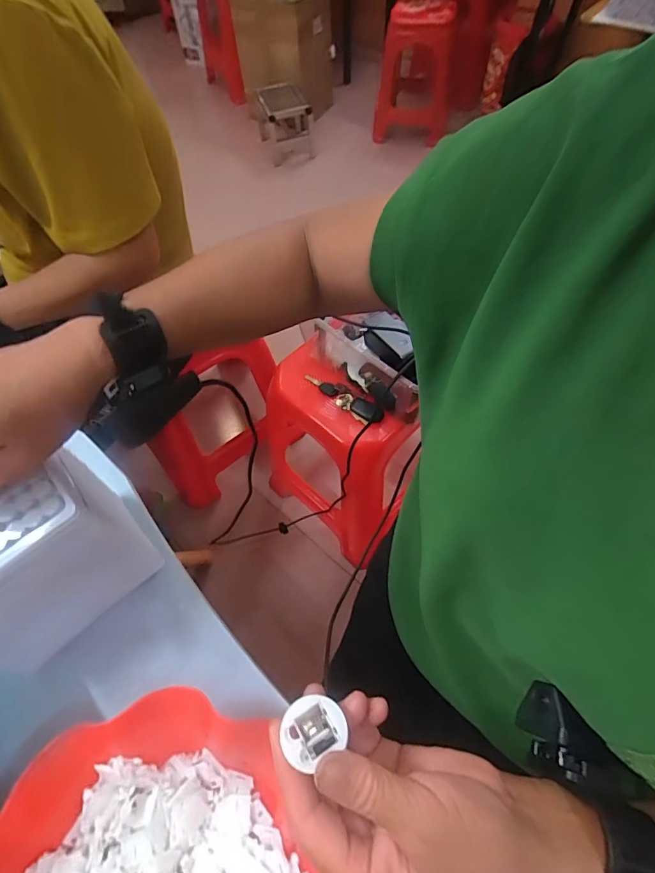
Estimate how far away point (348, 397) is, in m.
0.755
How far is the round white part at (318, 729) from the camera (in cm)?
22.0
